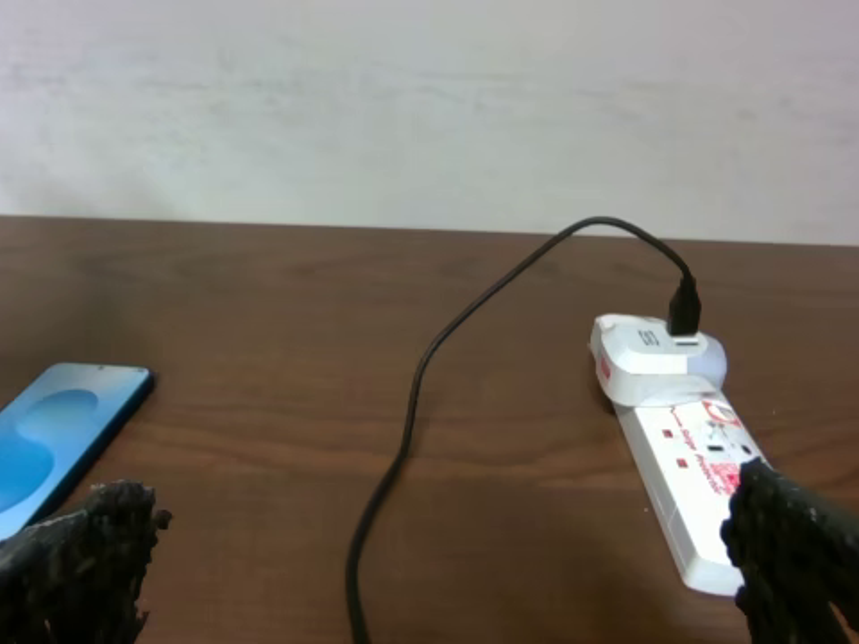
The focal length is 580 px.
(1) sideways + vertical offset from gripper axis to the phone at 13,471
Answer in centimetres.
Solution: It's 21.9 centimetres left and 12.9 centimetres down in the gripper's frame.
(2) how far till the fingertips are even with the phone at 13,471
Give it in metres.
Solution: 0.170 metres or so.
